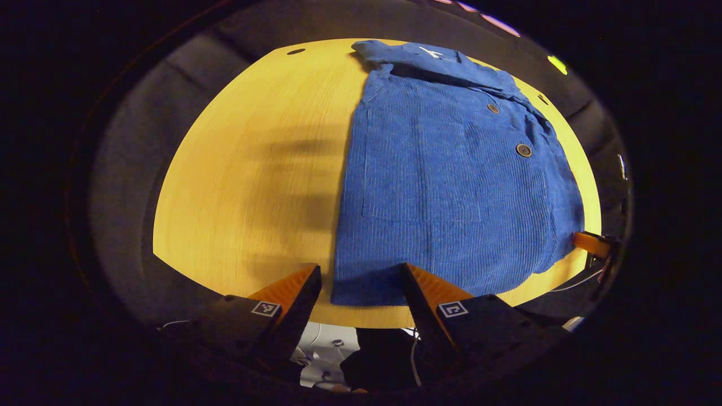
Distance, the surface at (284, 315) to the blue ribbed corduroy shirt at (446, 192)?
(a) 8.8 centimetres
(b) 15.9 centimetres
b
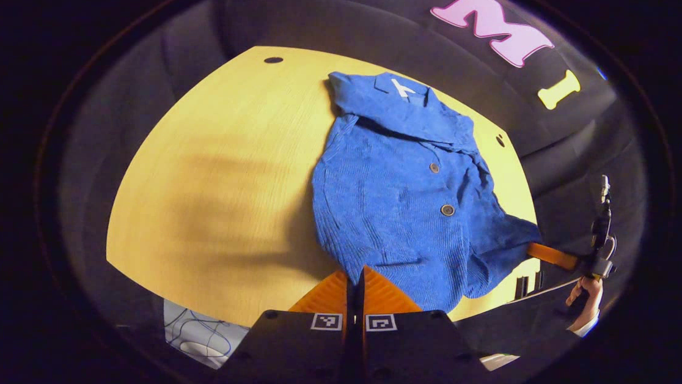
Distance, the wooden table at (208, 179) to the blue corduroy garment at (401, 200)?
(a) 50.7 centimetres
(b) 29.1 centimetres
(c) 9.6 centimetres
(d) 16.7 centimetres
b
